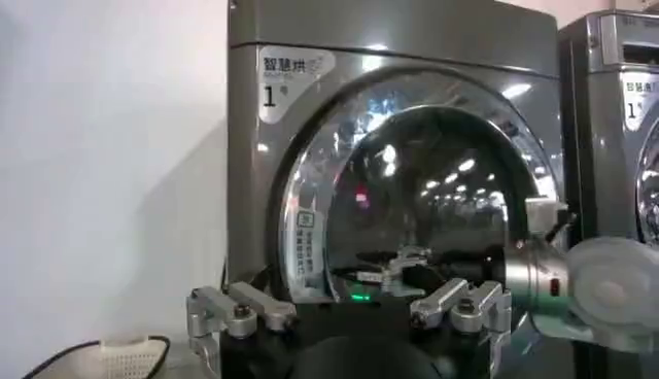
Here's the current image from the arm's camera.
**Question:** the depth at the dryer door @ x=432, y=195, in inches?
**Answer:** Approximately 24.8 in

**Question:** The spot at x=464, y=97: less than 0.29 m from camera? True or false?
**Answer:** False

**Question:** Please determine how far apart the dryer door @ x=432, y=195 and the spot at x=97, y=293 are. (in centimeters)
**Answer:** Approximately 102.1 cm

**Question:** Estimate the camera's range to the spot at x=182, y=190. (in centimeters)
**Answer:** Approximately 112.2 cm

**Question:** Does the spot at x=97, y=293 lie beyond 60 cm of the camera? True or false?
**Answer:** True

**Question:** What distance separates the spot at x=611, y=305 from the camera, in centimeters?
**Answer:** Approximately 33.6 cm

